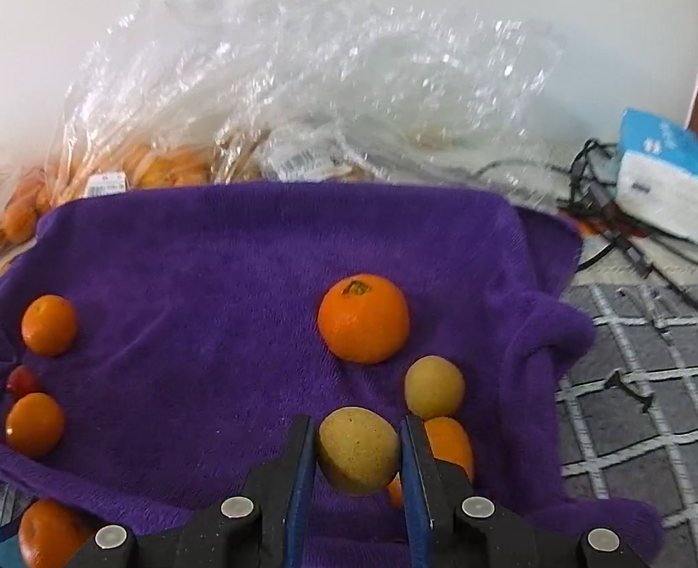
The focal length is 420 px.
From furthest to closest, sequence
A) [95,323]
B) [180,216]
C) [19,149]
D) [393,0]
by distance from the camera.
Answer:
[19,149]
[393,0]
[180,216]
[95,323]

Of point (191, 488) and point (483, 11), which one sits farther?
point (483, 11)

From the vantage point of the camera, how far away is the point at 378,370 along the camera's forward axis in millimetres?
190

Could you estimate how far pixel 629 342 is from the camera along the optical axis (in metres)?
0.192

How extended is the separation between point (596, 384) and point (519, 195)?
5.96 inches

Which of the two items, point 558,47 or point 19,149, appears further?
point 19,149

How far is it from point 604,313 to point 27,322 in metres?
0.341

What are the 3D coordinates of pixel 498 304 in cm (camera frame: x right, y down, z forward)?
(7.3, 0.9, 19.4)

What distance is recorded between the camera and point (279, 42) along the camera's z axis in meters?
0.297

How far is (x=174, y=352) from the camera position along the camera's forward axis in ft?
0.680

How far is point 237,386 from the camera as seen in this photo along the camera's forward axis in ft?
0.627

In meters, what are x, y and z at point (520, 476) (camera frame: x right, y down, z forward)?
(0.063, 0.070, 0.132)

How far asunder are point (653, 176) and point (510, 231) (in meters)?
0.161

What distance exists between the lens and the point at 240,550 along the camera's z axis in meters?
0.065

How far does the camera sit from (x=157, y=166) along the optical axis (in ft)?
0.996

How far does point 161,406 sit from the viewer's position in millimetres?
185

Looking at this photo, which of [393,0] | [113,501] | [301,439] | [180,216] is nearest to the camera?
[301,439]

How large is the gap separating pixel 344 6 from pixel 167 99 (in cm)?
16.7

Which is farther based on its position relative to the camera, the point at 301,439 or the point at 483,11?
the point at 483,11

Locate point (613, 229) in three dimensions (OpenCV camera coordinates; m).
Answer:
(0.196, -0.045, 0.265)

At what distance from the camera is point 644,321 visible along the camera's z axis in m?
0.203

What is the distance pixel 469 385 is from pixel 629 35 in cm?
40.3

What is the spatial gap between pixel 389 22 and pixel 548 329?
242mm
